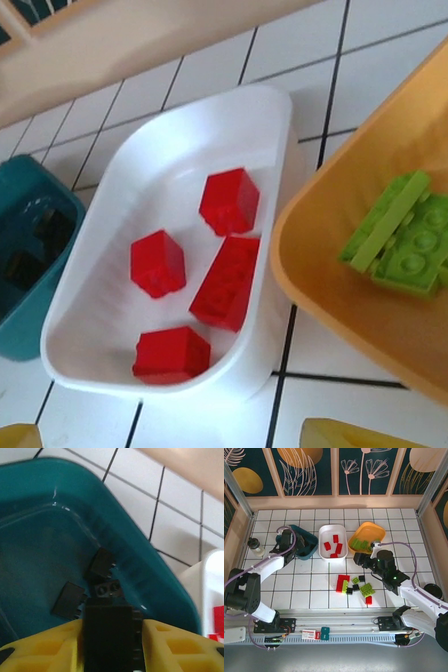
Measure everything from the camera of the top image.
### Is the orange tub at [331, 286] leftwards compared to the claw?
no

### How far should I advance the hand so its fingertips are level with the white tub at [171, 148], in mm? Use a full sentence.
In the pointing direction, the distance still to close between the jaws and the white tub at [171, 148] is 342mm.

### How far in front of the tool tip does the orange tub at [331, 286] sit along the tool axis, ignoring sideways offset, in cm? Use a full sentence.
The forward offset of the orange tub at [331, 286] from the gripper's fingertips along the tool axis is 17.9cm.

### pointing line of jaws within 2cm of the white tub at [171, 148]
yes

